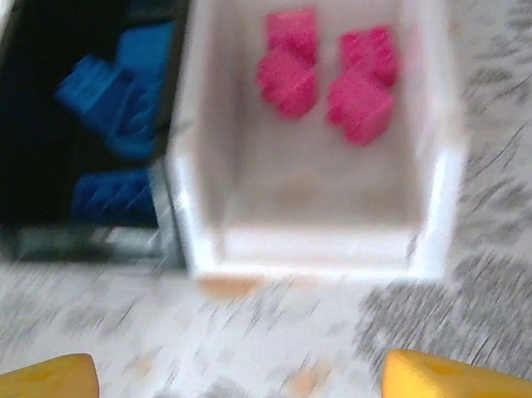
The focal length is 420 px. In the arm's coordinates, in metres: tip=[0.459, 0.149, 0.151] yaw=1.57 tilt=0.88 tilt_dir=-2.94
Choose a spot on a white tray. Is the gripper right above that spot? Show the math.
White tray: at (317, 252)
Going straight down, the gripper lands at: (299, 385)
Gap right in the picture ≈ 0.017 m
Gap up in the picture ≈ 0.057 m
Picture right, in the arm's axes = (cos(yaw), sin(yaw)) = (cos(1.57), sin(1.57)) = (0.001, 1.000)
Picture up, in the arm's axes = (-sin(yaw), cos(yaw)) = (-1.000, 0.001)
Move = gap right * picture right + gap up * picture up = 0.017 * (0.001, 1.000) + 0.057 * (-1.000, 0.001) = (-0.057, 0.017) m
Target = tip + move = (0.459, 0.149) + (-0.057, 0.017) = (0.402, 0.166) m
Distance to move = sqrt((-0.057)^2 + 0.017^2) = 0.059 m
Lined up (within 0.02 m)? 0.059 >= 0.02, so no
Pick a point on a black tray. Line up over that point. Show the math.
Black tray: at (72, 244)
Going straight down, the gripper lands at: (299, 385)
Gap right in the picture ≈ -0.114 m
Gap up in the picture ≈ 0.073 m
Picture right, in the arm's axes = (cos(yaw), sin(yaw)) = (cos(1.57), sin(1.57)) = (0.001, 1.000)
Picture up, in the arm's axes = (-sin(yaw), cos(yaw)) = (-1.000, 0.001)
Move = gap right * picture right + gap up * picture up = -0.114 * (0.001, 1.000) + 0.073 * (-1.000, 0.001) = (-0.073, -0.114) m
Target = tip + move = (0.459, 0.149) + (-0.073, -0.114) = (0.386, 0.035) m
Distance to move = sqrt((-0.073)^2 + (-0.114)^2) = 0.135 m
Lined up before the move (within 0.02 m)? 0.135 >= 0.02, so no
